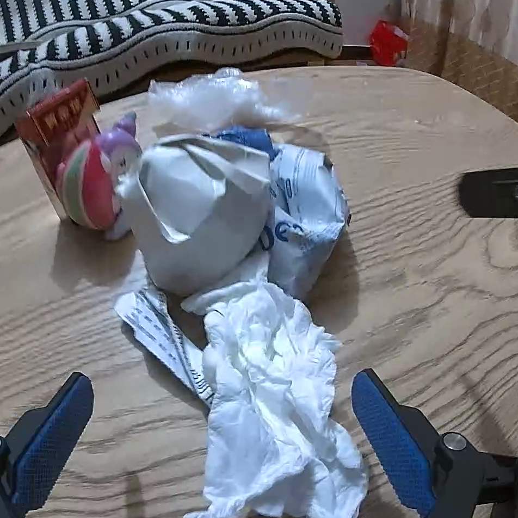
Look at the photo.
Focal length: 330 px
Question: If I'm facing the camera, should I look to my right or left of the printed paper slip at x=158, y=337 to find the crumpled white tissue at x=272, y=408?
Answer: left

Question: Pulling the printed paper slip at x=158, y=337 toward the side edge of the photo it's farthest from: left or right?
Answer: right

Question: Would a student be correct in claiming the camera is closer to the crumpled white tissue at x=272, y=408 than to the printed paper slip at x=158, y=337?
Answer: yes

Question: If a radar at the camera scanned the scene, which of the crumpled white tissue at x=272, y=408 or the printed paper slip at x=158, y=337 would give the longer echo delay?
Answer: the printed paper slip

